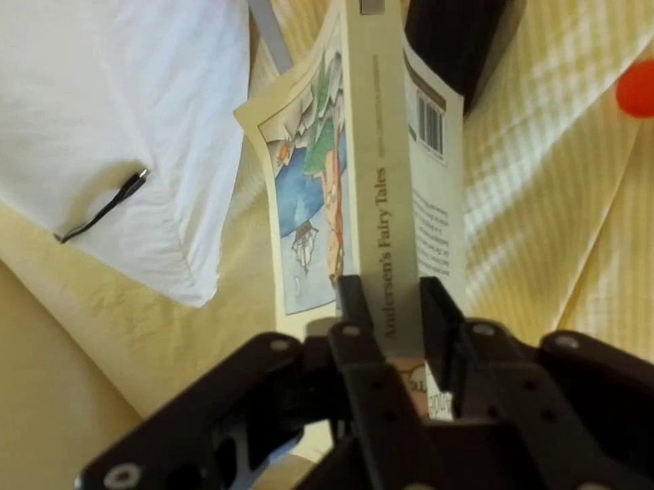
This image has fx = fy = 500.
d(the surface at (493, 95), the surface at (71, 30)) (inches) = 10.1
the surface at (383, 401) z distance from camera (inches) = 3.7
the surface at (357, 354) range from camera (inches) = 4.6
